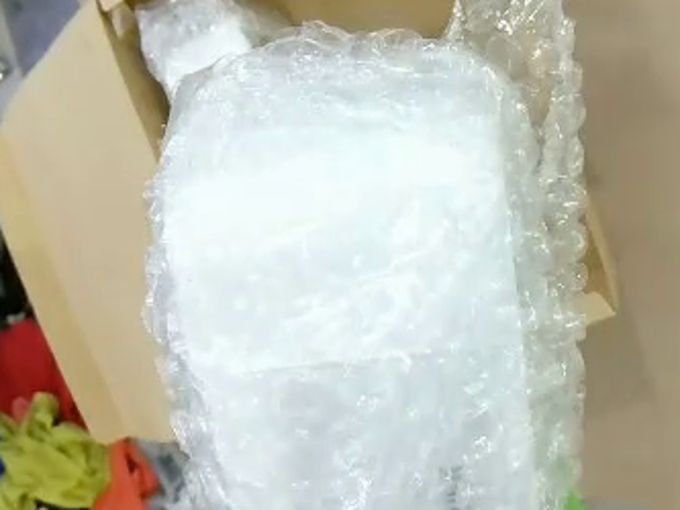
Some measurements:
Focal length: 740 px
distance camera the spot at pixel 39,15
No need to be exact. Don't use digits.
One hundred fifty-three centimetres.

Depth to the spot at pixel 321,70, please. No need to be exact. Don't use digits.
Ten centimetres.

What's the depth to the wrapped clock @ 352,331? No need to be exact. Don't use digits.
Nine centimetres.

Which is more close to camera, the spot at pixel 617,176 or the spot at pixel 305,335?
The spot at pixel 305,335.

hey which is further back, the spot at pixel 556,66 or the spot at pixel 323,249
The spot at pixel 556,66.

